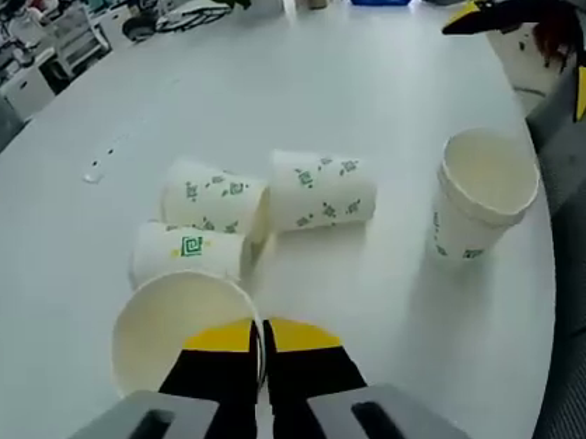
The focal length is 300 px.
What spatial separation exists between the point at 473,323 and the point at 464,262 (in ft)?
0.18

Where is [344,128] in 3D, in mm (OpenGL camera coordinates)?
(63, 107, -340)

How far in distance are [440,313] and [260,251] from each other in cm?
16.5

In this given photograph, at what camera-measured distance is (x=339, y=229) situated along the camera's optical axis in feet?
0.87

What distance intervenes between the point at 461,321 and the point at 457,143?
0.442ft

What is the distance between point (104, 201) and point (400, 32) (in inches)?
23.69

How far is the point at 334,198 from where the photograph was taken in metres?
0.22

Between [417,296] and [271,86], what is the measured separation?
0.36m

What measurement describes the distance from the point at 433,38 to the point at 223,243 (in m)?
0.55

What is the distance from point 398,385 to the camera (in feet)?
0.60

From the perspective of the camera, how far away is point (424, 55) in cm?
41.7

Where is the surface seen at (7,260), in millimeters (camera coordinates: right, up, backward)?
(-441, -87, -303)

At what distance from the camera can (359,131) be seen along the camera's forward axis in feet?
1.09

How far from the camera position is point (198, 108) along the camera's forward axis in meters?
0.42

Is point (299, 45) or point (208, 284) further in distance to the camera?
point (299, 45)

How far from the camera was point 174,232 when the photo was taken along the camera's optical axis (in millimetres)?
210

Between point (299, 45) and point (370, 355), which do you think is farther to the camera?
point (299, 45)

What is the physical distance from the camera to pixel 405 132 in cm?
32.0

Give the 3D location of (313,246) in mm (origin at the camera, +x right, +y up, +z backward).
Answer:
(18, -23, -260)

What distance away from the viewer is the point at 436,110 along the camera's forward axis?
0.33 m

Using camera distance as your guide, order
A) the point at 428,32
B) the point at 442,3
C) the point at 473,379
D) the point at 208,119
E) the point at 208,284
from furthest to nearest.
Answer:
the point at 442,3
the point at 428,32
the point at 208,119
the point at 473,379
the point at 208,284

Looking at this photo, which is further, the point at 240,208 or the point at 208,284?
the point at 240,208

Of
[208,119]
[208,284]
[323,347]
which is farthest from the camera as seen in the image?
[208,119]
